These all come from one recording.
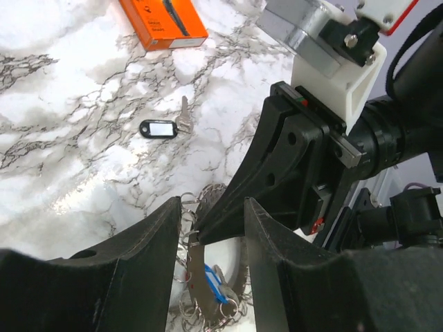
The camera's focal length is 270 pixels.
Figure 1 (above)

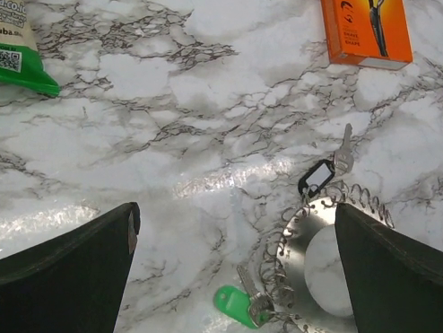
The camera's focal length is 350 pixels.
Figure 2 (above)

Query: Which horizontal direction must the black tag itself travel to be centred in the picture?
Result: left
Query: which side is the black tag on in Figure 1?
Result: left
